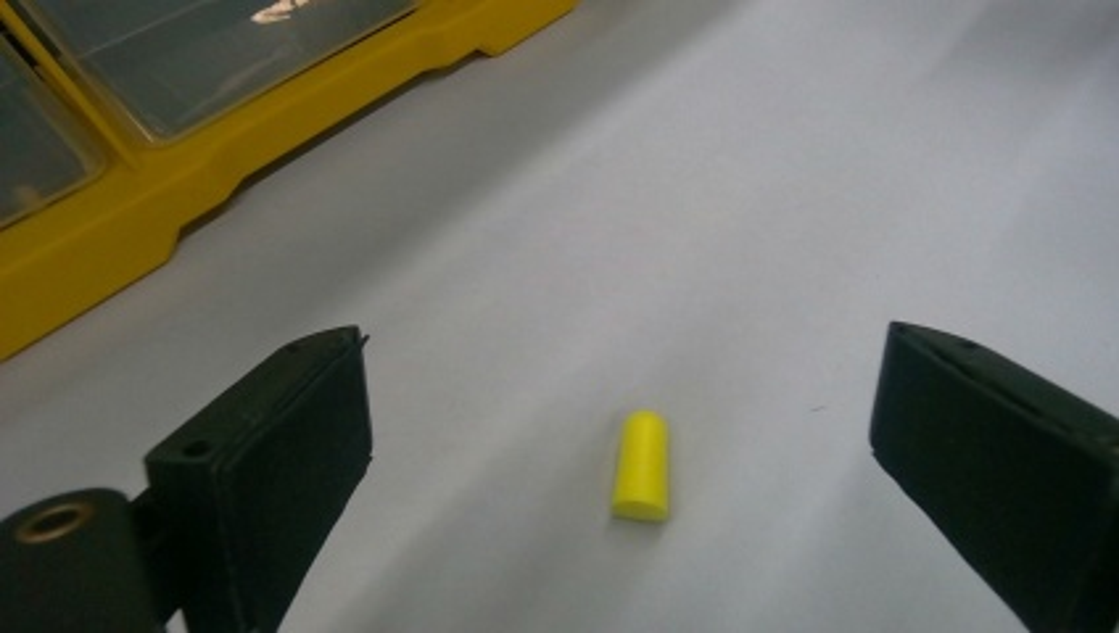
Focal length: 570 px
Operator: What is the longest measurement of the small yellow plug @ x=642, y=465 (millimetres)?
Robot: 25
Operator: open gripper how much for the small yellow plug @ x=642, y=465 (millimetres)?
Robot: 12
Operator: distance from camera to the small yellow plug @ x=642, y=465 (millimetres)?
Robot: 130
